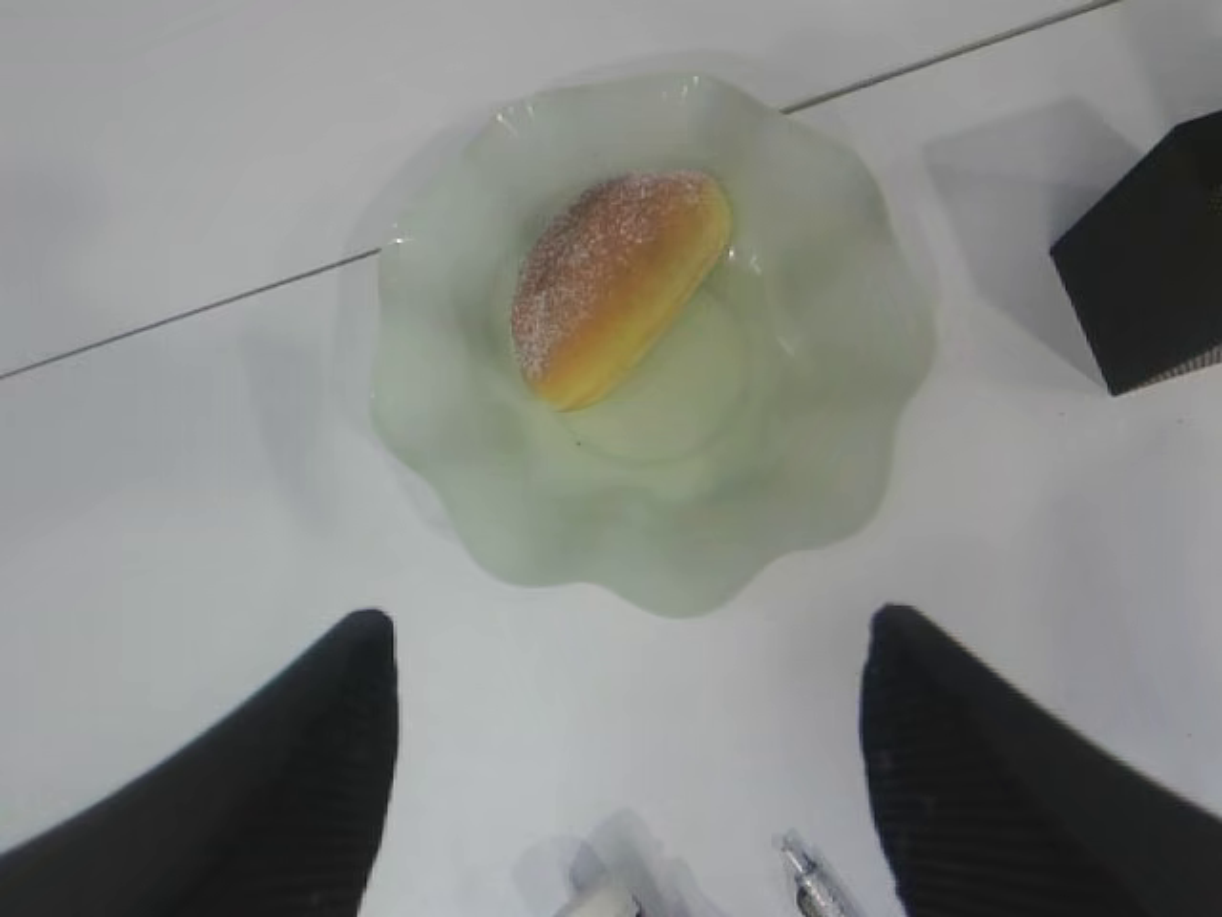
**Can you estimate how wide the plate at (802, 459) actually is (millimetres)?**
214 mm.

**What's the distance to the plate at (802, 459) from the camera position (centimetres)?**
38.7 cm.

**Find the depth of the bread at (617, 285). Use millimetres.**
360 mm.

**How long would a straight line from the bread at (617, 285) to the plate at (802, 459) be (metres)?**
0.106 m.

